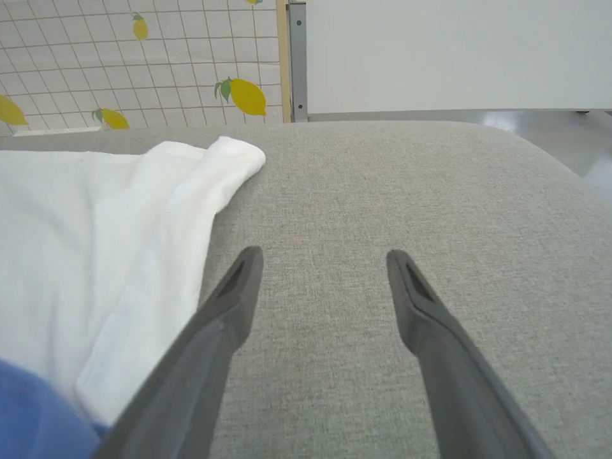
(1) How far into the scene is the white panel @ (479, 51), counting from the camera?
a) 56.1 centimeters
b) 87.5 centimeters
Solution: b
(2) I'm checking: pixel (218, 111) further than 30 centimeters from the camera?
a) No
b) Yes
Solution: b
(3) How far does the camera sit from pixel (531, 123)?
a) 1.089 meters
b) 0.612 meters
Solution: a
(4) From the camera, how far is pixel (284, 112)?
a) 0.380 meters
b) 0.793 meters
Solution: b
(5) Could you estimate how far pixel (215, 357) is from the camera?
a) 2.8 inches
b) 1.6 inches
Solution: a
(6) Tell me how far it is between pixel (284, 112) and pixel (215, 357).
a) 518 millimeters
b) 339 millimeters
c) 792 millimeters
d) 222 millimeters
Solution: c
